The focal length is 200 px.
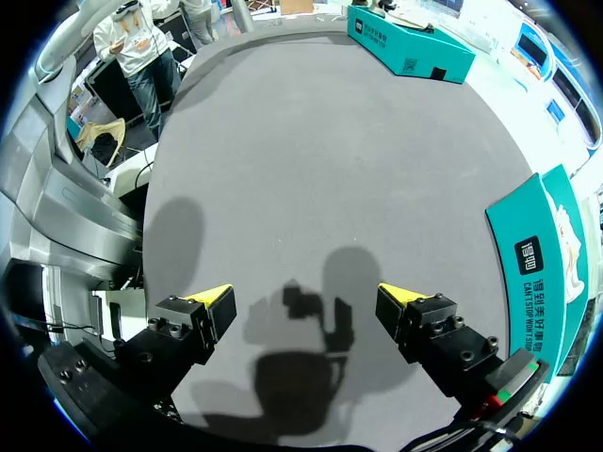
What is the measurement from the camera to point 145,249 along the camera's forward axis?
268mm

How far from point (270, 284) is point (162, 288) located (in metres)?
0.185

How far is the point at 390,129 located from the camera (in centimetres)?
32.1

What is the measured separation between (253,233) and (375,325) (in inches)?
8.02

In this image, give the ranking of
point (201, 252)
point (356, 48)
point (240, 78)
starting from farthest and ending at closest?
point (356, 48)
point (240, 78)
point (201, 252)

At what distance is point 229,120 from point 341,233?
313 mm

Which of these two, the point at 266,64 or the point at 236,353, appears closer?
the point at 236,353

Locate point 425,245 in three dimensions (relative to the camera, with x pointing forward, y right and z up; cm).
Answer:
(24.5, 17.0, -4.1)

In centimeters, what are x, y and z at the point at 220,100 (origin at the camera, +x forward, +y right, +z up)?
(38.7, -20.1, 27.7)

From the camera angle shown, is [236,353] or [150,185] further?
[150,185]

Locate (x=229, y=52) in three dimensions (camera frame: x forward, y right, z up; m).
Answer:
(0.514, -0.283, 0.611)

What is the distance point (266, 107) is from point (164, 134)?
26.4 centimetres

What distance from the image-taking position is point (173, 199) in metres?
0.298

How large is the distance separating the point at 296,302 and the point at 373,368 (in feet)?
0.460

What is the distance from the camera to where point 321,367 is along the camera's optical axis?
199mm

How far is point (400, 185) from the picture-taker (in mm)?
280

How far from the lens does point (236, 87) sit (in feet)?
1.316

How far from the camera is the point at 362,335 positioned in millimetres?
211

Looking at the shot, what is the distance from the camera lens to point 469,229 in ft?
0.806

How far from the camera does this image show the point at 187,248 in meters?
0.266

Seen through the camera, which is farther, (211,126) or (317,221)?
(211,126)

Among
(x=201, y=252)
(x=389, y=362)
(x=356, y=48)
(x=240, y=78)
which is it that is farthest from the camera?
(x=356, y=48)

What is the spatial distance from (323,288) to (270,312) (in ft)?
0.241
